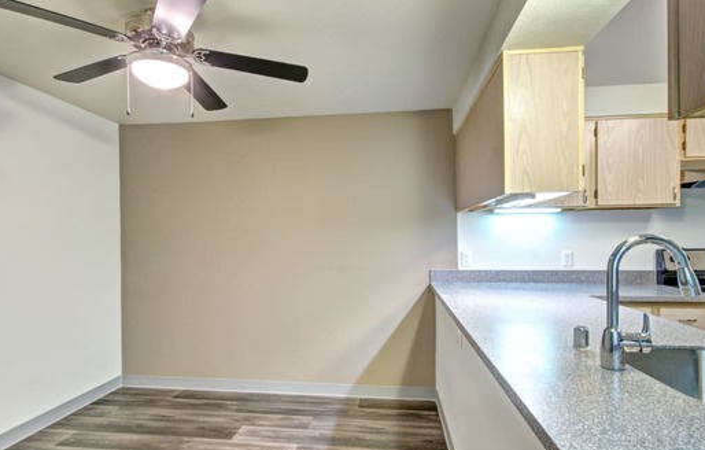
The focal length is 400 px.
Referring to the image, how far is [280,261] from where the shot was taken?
3.48 m

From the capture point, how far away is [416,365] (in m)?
3.37

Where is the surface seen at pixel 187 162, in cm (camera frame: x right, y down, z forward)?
(-150, -56, 357)

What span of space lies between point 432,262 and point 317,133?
1.48 m

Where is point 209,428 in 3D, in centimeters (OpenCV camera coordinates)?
(-102, 145, 275)

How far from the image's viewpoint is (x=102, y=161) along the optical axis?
3414 millimetres

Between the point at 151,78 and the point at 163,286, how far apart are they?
219cm

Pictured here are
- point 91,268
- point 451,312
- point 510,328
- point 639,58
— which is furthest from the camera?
point 91,268

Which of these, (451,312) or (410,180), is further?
(410,180)

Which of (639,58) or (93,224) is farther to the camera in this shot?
(93,224)

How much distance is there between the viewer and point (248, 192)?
351 centimetres

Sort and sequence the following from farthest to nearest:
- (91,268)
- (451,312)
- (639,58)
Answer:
(91,268)
(639,58)
(451,312)

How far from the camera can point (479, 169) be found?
2479mm

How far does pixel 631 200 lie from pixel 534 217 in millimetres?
629

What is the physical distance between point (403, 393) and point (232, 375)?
1.50 m

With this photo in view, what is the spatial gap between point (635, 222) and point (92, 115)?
4.43 m

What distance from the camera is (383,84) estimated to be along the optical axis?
2.84 m

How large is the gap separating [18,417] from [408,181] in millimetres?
3293

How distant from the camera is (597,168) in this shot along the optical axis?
9.29ft

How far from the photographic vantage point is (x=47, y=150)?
2873 millimetres

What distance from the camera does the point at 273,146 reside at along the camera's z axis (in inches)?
138

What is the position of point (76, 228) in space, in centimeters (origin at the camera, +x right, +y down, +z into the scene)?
(-222, 3, 310)

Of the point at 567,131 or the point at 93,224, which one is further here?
the point at 93,224
